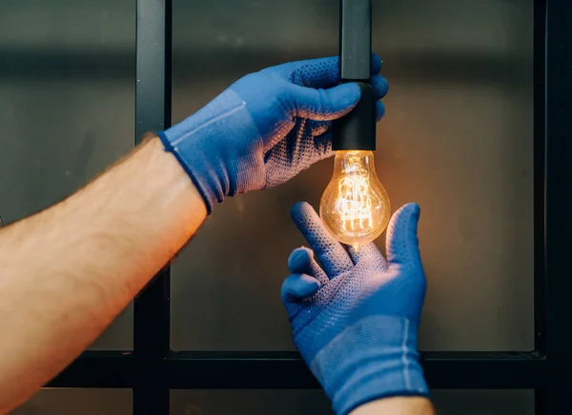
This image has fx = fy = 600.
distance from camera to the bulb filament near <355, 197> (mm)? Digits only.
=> 546
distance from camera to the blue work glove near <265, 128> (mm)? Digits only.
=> 534
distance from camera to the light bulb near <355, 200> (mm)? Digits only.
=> 544
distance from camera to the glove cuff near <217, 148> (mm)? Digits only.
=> 531
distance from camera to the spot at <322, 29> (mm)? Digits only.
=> 660
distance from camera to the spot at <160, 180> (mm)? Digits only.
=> 519
